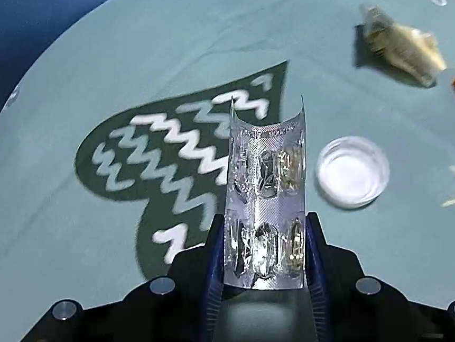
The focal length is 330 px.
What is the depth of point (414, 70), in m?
0.21
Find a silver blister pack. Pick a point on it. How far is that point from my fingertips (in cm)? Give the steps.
Where the fingertips would meet: at (264, 234), depth ≈ 13.1 cm
Silver blister pack: at (265, 196), depth ≈ 11.7 cm
Forward = object depth - fingertip depth = 11.7 - 13.1 = -1.4 cm
Right of the fingertips ≈ 0.0 cm
Down from the fingertips ≈ -1.8 cm
Distance = √(forward² + right² + down²) = √((-1.4)² + 0.0² + (-1.8)²) = 2.3 cm
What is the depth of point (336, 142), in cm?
18.7
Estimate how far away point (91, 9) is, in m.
0.30
